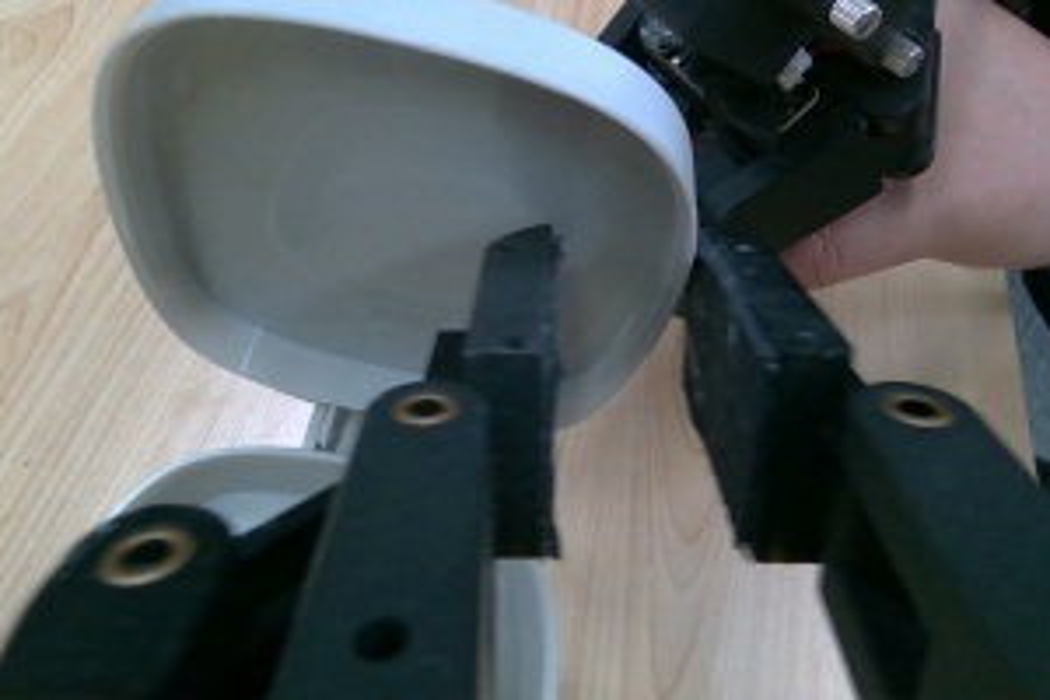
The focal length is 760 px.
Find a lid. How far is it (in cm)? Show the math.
Pixel: (351, 117)
Opposite edges: (95, 136), (692, 256)
Span in pixels = sqrt((692 - 95)^2 + (256 - 136)^2) = 609 px
Real span ≈ 6.4 cm
Distance = focal length * real span / span in pixels = 760 * 6.4 / 609 = 8.0 cm
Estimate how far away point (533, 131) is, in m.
0.08
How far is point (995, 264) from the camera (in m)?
0.20
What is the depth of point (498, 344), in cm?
7.4
